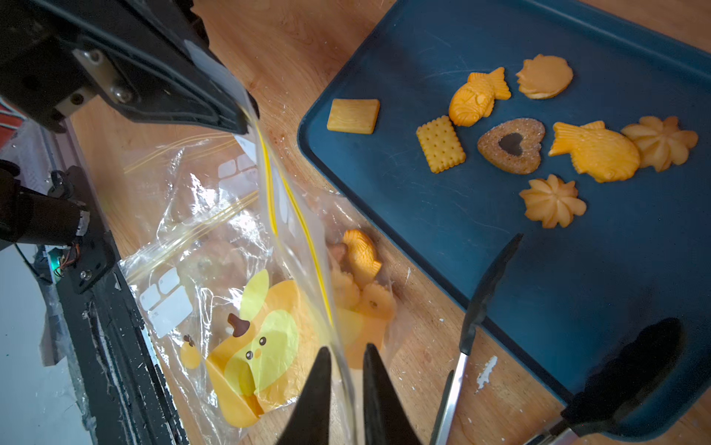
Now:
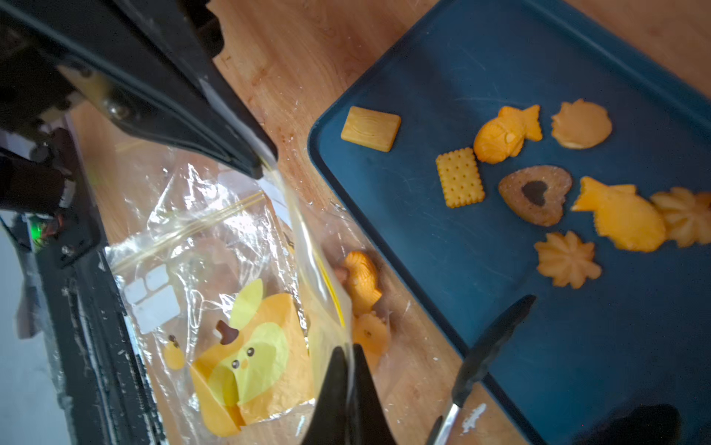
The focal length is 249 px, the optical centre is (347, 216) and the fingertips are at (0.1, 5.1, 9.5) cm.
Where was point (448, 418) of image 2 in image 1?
[457, 369]
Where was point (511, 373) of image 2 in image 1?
[515, 318]
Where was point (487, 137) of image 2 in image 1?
[459, 102]
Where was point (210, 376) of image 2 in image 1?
[225, 368]
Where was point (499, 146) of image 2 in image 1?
[471, 108]
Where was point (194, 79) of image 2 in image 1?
[181, 45]
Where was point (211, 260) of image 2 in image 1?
[218, 261]
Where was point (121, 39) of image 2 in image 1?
[121, 17]
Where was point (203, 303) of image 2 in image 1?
[214, 299]
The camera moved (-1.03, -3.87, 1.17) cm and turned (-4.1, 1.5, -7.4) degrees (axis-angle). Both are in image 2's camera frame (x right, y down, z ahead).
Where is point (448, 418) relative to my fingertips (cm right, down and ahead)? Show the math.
Match in image 1: (457, 369)
Lens distortion: small
With the camera's turn undone = (457, 369) rotated by (4.1, -1.5, 7.4) degrees = (427, 356)
Disparity in y = 356 - 418 = -62 px
Pixels from centre = 356 - 216 = 140 px
Depth = (focal length · move down - pixels from centre · move ahead) / disparity = (249 · (-3.87) - 140 · 1.17) / (-62) = (-963.63 - 163.8) / (-62) = -1127.43 / (-62) = 18.2 cm
Right of the camera ≈ 7.4 cm
Down from the camera ≈ 13.7 cm
From the fingertips = (right, down, depth) - fingertips = (7.4, 13.7, 18.2) - (0.1, 5.1, 9.5) = (7.3, 8.6, 8.7) cm
If I closed now, would that point be between the fingertips? no
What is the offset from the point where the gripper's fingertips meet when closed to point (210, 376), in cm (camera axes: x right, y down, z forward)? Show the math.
Match in image 1: (225, 368)
Lens distortion: small
With the camera's turn undone = (225, 368) rotated by (4.1, -1.5, 7.4) degrees = (205, 330)
Disparity in y = 330 - 376 = -46 px
Pixels from centre = 330 - 216 = 114 px
Depth = (focal length · move down - pixels from centre · move ahead) / disparity = (249 · (-3.87) - 114 · 1.17) / (-46) = (-963.63 - 133.38) / (-46) = -1097.01 / (-46) = 23.8 cm
Right of the camera ≈ -13.1 cm
Down from the camera ≈ 14.2 cm
From the fingertips = (right, down, depth) - fingertips = (-13.1, 14.2, 23.8) - (0.1, 5.1, 9.5) = (-13.2, 9.1, 14.3) cm
If I closed now, would that point be between the fingertips? no
